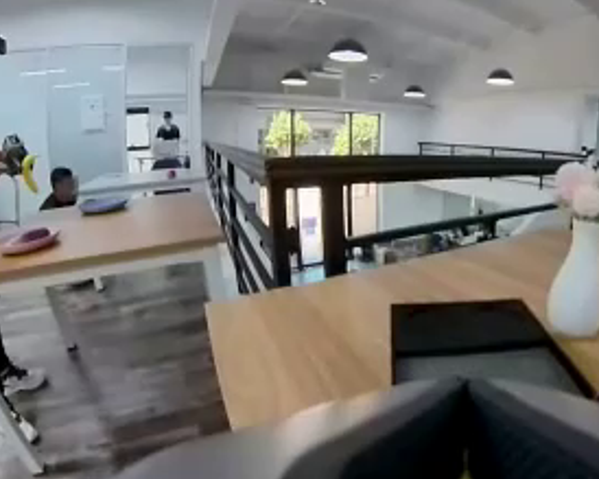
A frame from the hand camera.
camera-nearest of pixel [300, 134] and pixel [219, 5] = pixel [219, 5]
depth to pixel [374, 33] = 6.1 meters
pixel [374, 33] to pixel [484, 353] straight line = 7.3 meters
